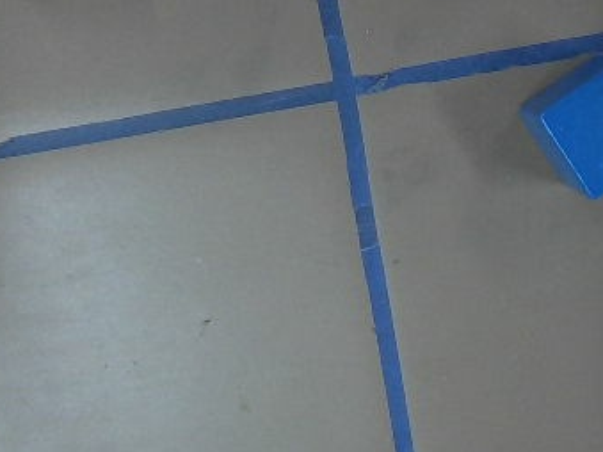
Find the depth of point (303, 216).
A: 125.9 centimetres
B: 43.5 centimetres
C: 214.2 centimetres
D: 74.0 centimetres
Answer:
B
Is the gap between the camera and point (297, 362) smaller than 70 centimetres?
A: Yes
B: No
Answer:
A
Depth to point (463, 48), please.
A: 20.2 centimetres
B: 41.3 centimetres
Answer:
B
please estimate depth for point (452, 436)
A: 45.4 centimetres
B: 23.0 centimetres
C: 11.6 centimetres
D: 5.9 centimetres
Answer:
A
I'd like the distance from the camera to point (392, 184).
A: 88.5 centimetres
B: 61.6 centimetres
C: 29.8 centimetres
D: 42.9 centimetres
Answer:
D
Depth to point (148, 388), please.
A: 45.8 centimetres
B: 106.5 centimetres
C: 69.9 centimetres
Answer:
A
